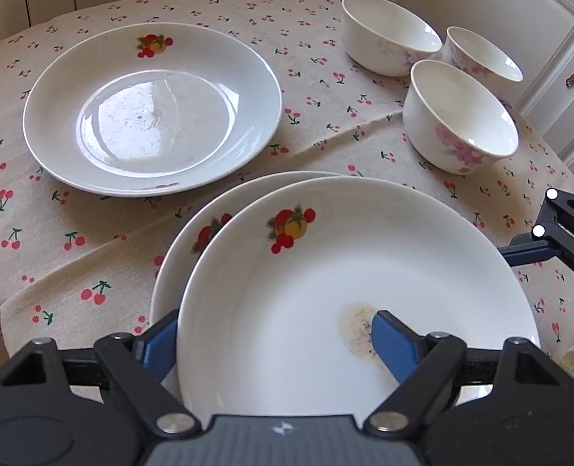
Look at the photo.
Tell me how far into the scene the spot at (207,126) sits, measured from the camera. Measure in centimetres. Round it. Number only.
25

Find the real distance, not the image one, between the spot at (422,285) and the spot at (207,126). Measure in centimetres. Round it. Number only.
18

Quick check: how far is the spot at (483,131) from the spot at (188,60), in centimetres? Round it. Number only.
27

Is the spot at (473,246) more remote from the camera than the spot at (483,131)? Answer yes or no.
no

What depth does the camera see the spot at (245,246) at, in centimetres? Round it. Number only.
15

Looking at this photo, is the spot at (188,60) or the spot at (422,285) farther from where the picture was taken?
spot at (188,60)

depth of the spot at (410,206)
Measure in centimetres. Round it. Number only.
18

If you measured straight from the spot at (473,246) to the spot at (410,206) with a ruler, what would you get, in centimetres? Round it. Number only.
4

